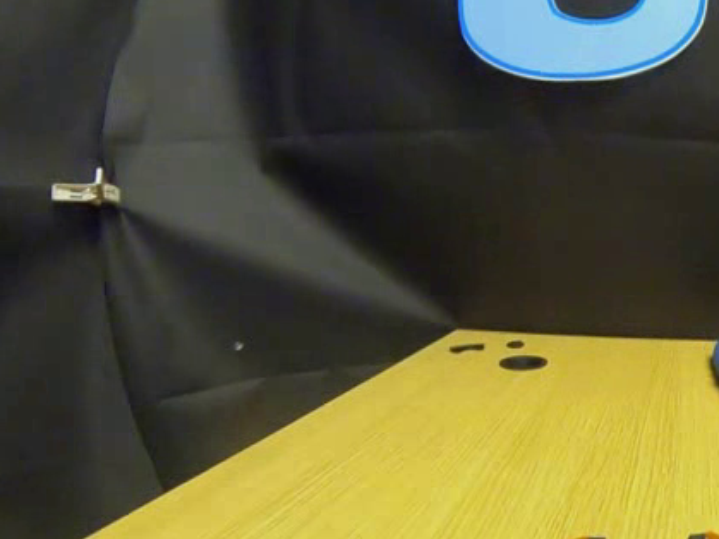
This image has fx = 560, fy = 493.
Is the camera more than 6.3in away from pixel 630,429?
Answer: Yes.
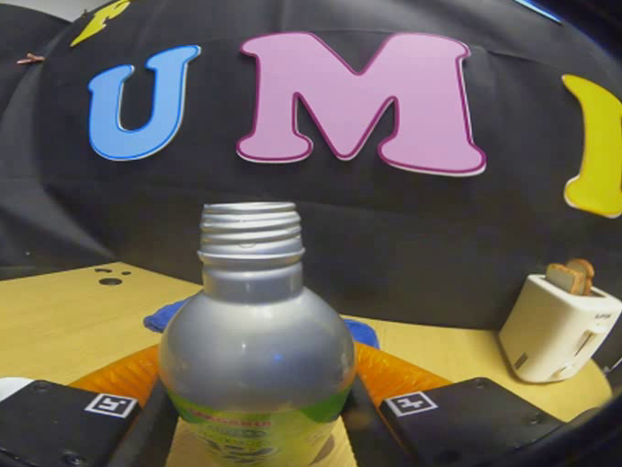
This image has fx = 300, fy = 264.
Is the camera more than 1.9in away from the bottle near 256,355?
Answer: Yes.
